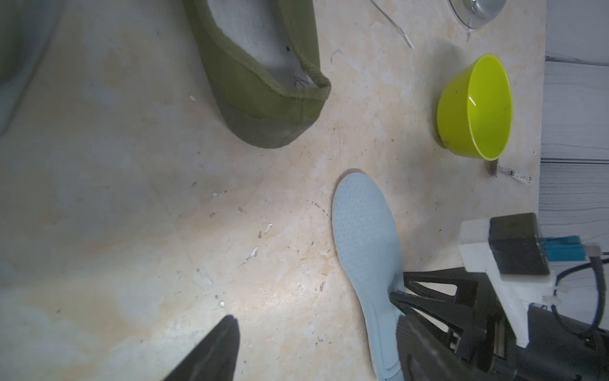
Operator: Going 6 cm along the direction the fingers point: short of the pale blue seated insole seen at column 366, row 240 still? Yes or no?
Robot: yes
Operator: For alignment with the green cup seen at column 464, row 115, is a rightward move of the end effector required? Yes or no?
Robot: yes
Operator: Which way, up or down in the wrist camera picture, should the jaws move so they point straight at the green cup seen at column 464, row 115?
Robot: Move the hand up.
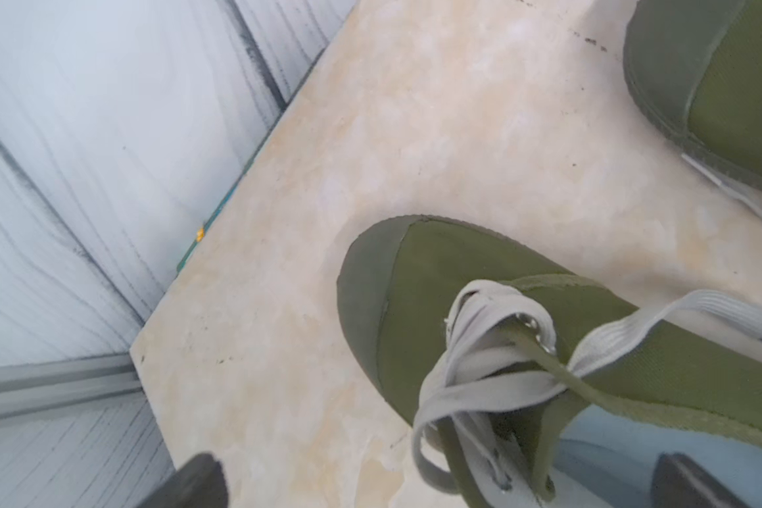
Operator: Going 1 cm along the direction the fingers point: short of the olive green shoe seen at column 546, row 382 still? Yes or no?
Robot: yes
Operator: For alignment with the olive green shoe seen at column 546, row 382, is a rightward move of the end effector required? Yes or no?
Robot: yes
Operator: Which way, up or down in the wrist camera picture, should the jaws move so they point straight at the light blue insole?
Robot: Move the hand down.
